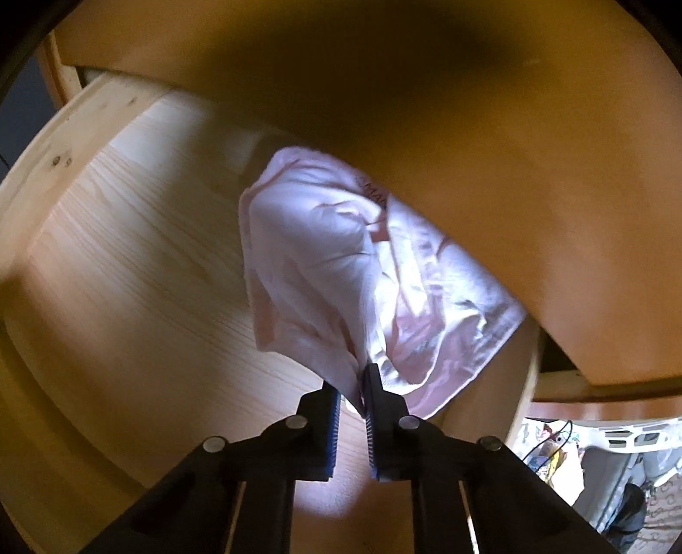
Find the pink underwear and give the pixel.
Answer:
(343,272)

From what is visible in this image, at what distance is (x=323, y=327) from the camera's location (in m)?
0.121

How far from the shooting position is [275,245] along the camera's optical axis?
0.437ft

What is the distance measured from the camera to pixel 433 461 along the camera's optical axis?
0.184 ft

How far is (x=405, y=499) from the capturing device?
132mm

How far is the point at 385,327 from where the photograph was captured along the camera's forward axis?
13.4 cm

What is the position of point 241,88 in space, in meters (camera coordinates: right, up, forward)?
(-0.081, 0.155, 0.166)

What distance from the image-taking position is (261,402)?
13.0 centimetres

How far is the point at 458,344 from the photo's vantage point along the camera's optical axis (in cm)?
13.7

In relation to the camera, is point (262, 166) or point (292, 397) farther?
point (262, 166)

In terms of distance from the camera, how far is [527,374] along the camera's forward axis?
0.122 meters

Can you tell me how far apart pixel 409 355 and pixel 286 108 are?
7.52 inches

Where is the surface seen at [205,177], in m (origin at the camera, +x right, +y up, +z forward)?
(-0.090, 0.068, 0.154)

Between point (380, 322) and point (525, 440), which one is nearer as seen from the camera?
point (380, 322)

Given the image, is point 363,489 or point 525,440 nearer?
point 363,489

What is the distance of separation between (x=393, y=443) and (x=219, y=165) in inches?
7.28

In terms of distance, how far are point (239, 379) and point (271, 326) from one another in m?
0.037

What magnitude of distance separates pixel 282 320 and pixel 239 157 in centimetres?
11.9
